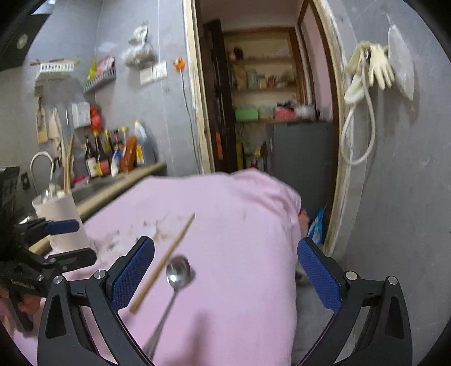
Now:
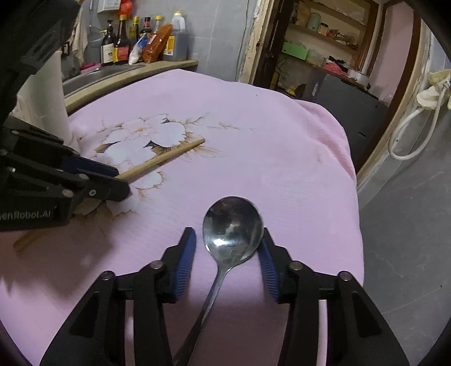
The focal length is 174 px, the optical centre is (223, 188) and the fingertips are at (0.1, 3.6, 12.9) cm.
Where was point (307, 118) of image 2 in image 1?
[239, 189]
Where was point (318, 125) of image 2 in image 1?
[246, 190]
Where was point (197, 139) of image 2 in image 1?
[163, 233]
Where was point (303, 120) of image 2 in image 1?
[237, 191]
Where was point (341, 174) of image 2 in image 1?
[266, 219]
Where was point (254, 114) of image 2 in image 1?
[200, 202]
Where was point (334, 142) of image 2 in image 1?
[262, 197]
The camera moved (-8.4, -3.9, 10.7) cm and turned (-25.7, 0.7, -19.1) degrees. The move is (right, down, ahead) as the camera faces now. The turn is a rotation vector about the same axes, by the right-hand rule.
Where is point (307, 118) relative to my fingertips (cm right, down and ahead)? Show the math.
Match in image 1: (239, 189)
Lens distortion: too large to triangulate
Estimated depth ≈ 26.7 cm
Right of the camera ≈ 15.0 cm
Down from the camera ≈ -12.4 cm
From the fingertips = (right, down, depth) - fingertips = (15.0, -12.4, 26.7) - (0.1, 3.6, 12.9) = (14.9, -16.0, 13.8) cm
Is that point where the fingertips would close? no
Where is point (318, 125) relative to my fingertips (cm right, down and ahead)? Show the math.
Match in image 1: (246, 190)
Lens distortion: too large to triangulate
Estimated depth ≈ 25.7 cm
Right of the camera ≈ 16.5 cm
Down from the camera ≈ -11.0 cm
From the fingertips = (right, down, depth) - fingertips = (16.5, -11.0, 25.7) - (0.1, 3.6, 12.9) = (16.4, -14.6, 12.8) cm
Is that point where the fingertips would close? no
